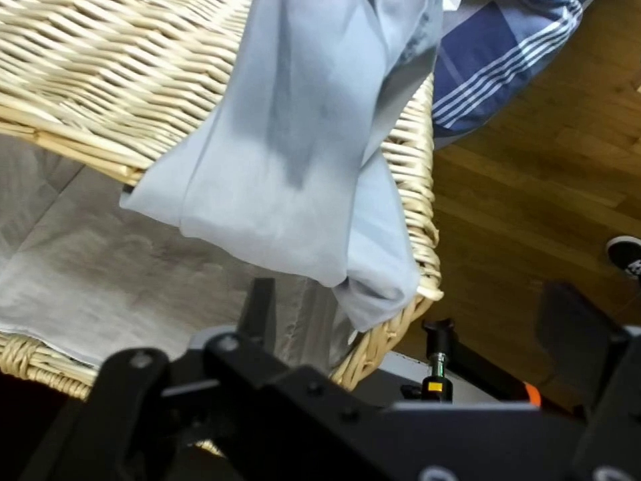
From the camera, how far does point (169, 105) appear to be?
0.925 feet

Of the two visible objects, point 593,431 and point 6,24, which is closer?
point 593,431

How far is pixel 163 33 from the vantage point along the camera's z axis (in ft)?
1.07

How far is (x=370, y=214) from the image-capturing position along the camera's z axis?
0.798 feet

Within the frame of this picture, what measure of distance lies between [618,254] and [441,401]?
1.42 meters

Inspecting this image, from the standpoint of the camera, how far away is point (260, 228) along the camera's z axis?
0.771 feet

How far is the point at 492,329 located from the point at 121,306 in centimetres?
174.7

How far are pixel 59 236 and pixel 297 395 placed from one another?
51.0 cm

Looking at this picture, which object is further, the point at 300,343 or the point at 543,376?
the point at 543,376

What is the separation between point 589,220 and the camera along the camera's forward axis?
1557mm

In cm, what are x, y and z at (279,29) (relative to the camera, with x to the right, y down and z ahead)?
(-1.7, -8.9, 20.8)

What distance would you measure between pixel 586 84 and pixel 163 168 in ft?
4.44

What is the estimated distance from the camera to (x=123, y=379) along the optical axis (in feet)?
0.33

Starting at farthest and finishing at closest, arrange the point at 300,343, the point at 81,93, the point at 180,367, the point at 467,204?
the point at 467,204 > the point at 300,343 > the point at 81,93 > the point at 180,367

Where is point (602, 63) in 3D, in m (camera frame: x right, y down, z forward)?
(0.708, -0.446, 1.247)

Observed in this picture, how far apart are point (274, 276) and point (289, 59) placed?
37.8 centimetres

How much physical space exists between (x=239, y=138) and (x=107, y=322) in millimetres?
343

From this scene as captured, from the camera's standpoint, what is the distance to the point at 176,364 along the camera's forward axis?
0.11 metres

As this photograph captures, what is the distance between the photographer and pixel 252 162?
0.23 meters

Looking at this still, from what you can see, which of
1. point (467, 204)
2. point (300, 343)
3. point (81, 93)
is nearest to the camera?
point (81, 93)

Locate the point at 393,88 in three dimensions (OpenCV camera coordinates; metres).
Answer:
(0.037, -0.078, 0.253)

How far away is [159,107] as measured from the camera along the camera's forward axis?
278mm

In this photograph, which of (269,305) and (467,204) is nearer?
(269,305)
